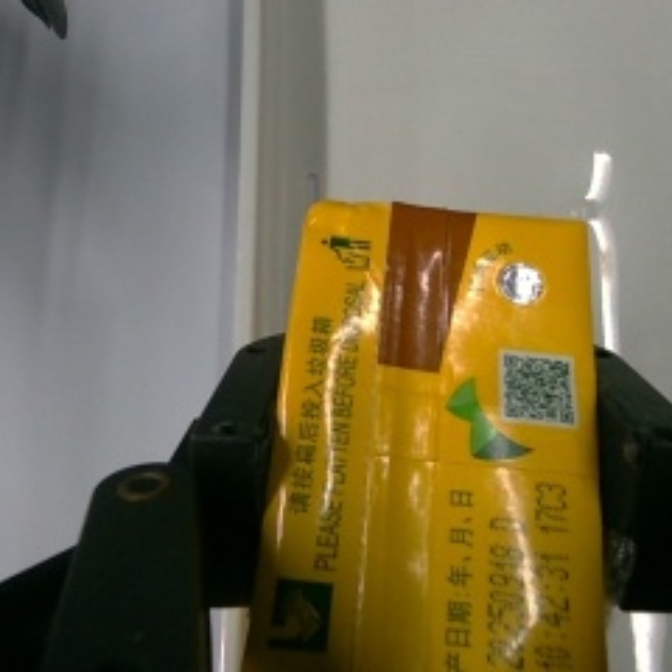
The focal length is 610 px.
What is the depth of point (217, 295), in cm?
20.4
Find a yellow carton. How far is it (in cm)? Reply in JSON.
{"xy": [429, 567], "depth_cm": 6.7}
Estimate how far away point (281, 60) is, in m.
0.197
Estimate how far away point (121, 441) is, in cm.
19.4
